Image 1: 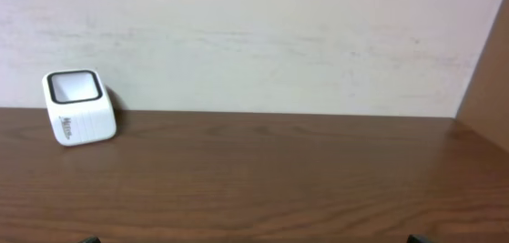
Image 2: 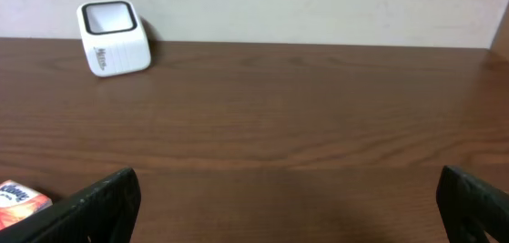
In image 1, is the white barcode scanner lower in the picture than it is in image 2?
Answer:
yes
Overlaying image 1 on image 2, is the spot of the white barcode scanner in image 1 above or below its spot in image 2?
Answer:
below
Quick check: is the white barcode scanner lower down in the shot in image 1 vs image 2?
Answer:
yes
